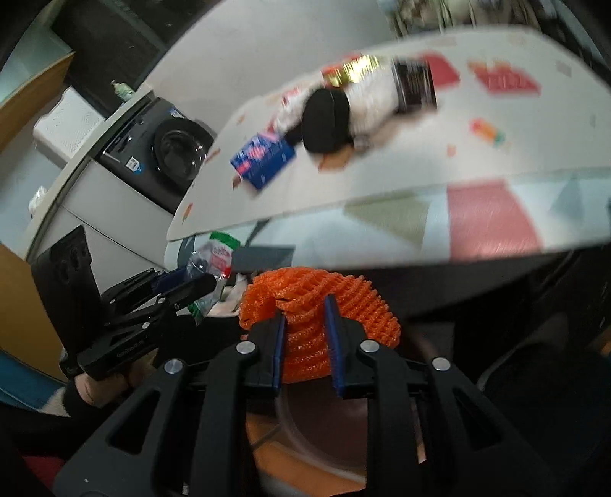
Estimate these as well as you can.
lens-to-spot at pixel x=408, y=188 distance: 8.0 inches
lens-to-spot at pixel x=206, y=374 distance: 2.6 inches
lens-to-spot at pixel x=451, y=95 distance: 8.6 inches
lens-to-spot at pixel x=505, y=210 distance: 5.5 inches
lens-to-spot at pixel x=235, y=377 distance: 2.4 inches
